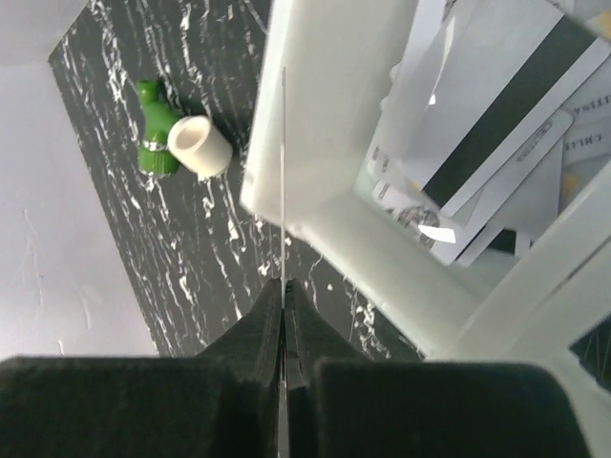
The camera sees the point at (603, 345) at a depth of 0.162 m.
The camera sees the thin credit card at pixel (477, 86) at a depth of 0.164 m.
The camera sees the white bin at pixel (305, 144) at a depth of 0.190 m.
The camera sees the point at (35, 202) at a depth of 0.643 m.
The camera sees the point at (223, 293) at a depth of 0.446 m.
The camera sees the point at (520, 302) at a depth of 0.113 m.
